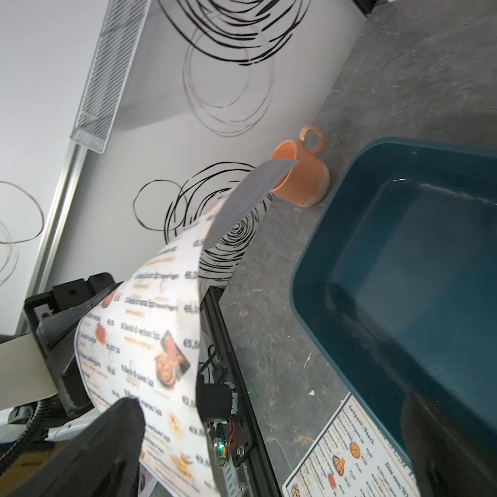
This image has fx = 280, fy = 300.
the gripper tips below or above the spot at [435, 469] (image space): above
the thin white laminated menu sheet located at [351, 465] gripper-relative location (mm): 96 right, 288 down, 137 forward
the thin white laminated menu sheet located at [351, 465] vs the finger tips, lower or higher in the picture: lower
